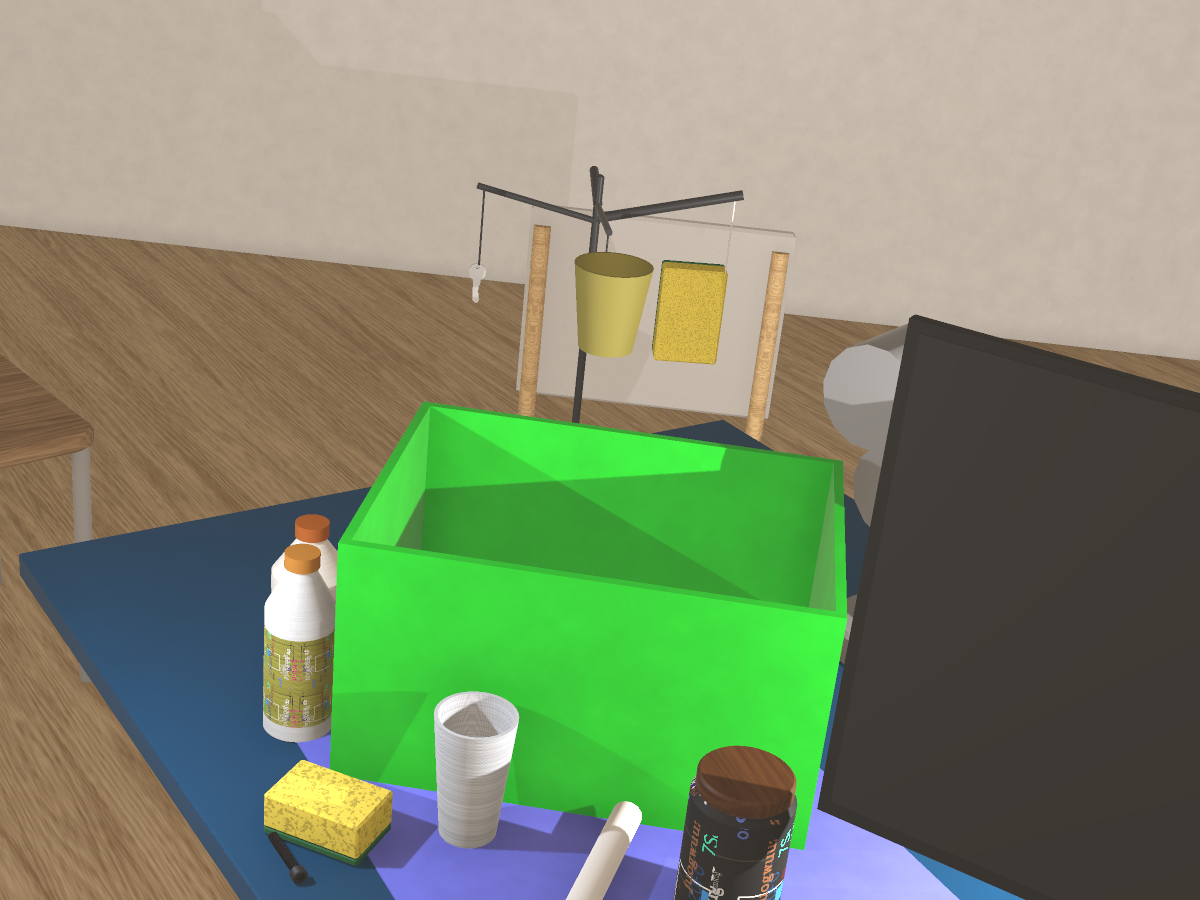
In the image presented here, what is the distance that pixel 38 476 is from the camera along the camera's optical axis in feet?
11.20

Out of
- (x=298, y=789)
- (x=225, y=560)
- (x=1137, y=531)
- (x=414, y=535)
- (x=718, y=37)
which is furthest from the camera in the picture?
(x=718, y=37)

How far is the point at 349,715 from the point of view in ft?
4.40

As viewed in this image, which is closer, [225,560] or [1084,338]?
[225,560]

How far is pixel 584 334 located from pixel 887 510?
603mm

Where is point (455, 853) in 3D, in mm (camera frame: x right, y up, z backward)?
(-114, -320, -1292)

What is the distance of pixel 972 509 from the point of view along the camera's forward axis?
40.88 inches

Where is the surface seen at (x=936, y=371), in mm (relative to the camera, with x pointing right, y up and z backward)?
(211, 49, -1023)

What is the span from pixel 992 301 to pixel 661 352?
3.13 metres

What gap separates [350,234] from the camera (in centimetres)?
482.7

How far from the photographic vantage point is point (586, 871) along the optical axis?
125.0cm

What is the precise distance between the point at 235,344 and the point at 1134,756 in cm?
344.4

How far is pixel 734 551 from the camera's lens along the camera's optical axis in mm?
1564

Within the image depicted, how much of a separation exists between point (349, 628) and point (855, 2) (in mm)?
3565

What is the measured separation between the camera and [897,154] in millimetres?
4638

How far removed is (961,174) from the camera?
15.257 feet

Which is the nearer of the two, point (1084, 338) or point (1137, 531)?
point (1137, 531)
